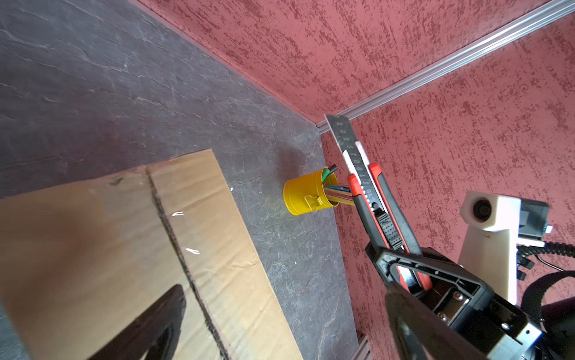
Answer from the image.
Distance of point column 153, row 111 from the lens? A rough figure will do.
Roughly 31 cm.
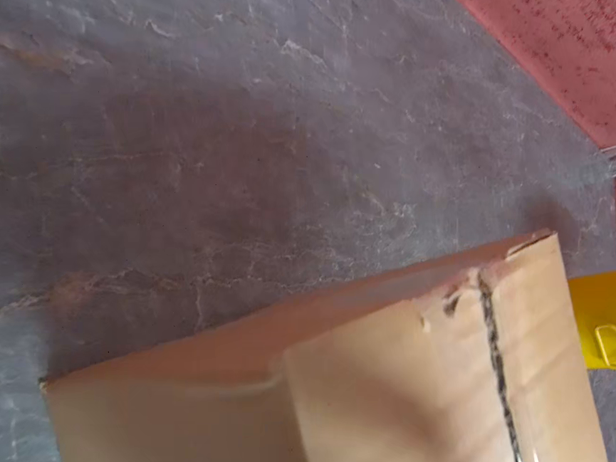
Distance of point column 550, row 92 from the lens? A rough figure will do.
Roughly 68 cm.
